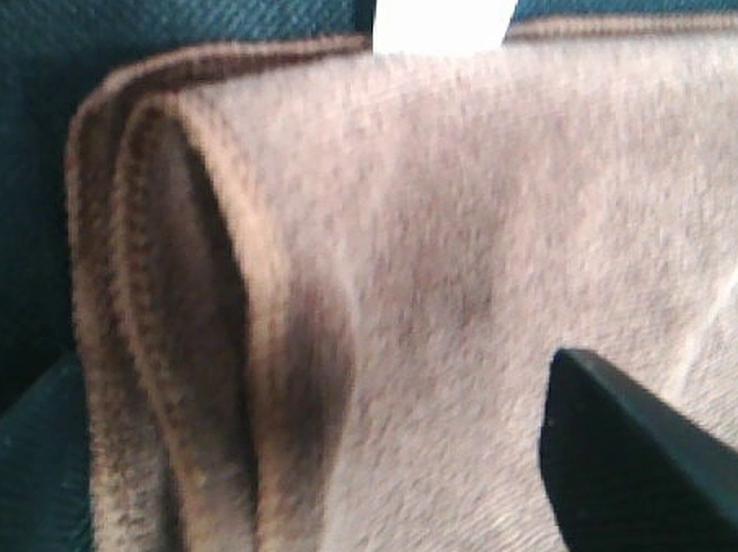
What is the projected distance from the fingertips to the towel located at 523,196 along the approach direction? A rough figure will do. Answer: 4 centimeters.
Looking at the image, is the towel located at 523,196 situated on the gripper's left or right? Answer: Right.
